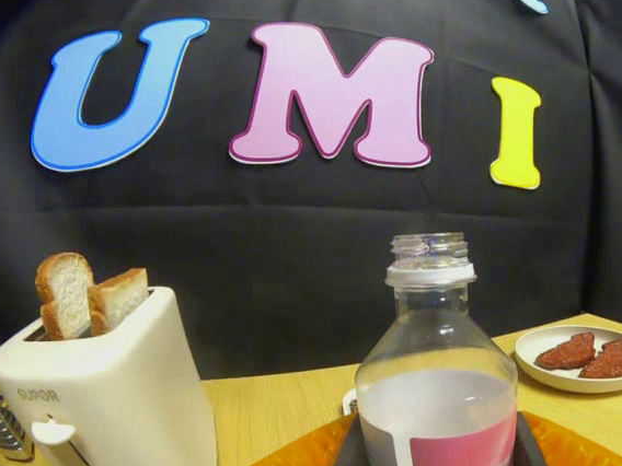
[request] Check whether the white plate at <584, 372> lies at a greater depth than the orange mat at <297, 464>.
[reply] Yes.
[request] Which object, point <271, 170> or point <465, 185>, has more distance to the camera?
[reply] Point <465, 185>, it's more distant.
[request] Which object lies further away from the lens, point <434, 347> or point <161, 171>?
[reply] Farther: point <161, 171>
